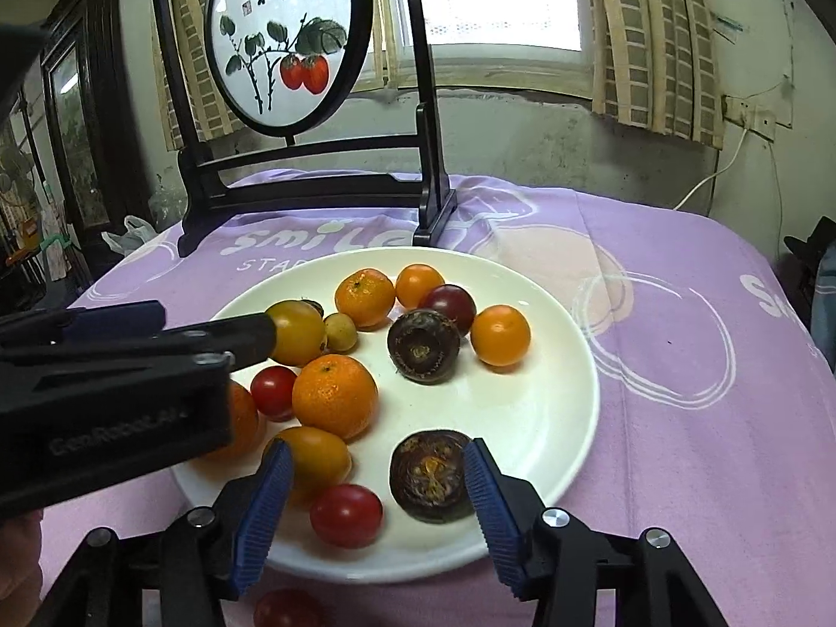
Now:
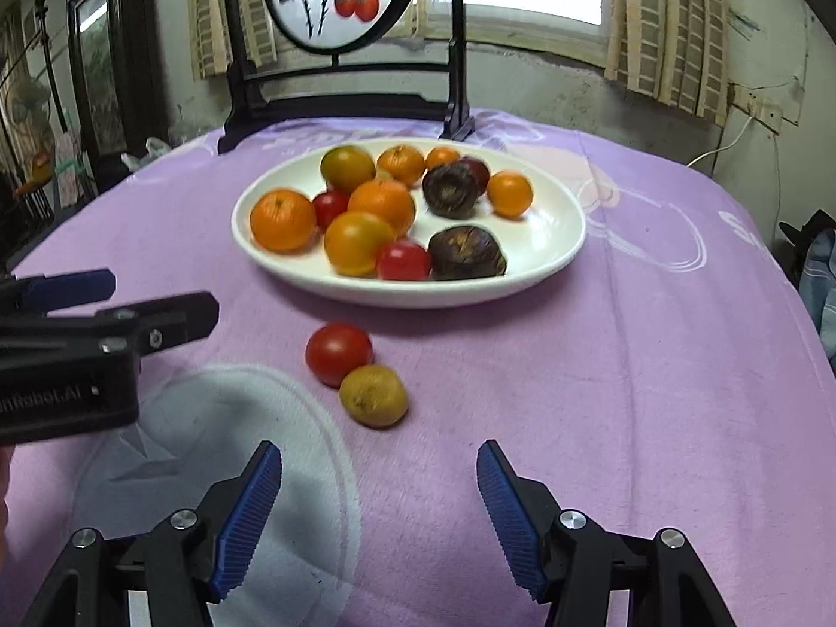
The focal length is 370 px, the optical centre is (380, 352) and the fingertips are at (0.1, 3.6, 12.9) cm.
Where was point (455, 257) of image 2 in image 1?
[423, 498]
